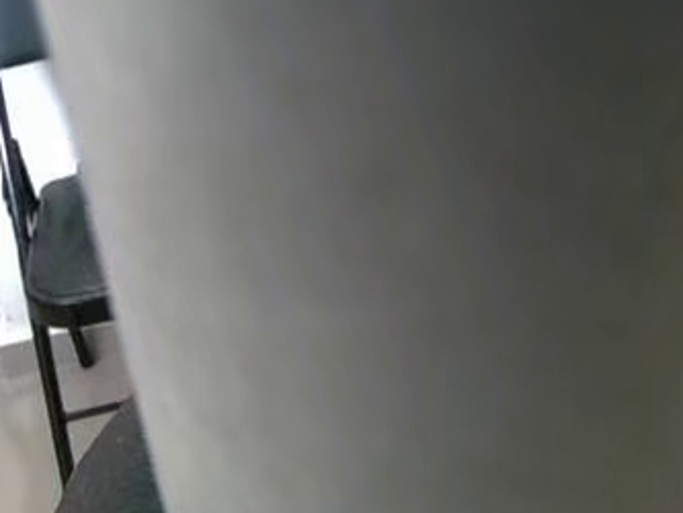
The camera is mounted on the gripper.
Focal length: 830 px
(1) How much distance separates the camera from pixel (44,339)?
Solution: About 100.0 cm
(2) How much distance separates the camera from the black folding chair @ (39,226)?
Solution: About 96.1 cm
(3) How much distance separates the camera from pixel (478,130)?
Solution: About 4.8 cm
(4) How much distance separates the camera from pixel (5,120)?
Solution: About 103.0 cm
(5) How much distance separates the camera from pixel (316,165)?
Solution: About 5.1 cm
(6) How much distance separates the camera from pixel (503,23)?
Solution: About 4.6 cm
